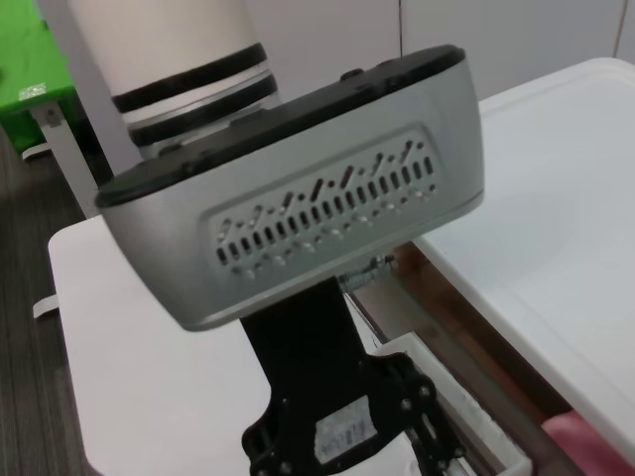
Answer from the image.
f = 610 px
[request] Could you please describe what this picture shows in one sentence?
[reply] A grey and black mechanical device with a slotted panel is seen close up above white work surfaces, with a bright green surface in the background.
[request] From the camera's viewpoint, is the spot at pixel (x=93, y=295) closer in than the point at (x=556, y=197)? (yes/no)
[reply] No
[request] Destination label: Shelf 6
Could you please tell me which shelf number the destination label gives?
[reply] The label gives shelf 6.
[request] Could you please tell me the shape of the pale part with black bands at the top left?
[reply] Roughly cylindrical
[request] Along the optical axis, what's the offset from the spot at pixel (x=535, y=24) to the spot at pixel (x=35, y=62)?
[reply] About 30.0 in further away.
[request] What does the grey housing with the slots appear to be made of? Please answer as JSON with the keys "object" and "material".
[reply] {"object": "grey slotted housing", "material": "metal or metallic-looking plastic"}
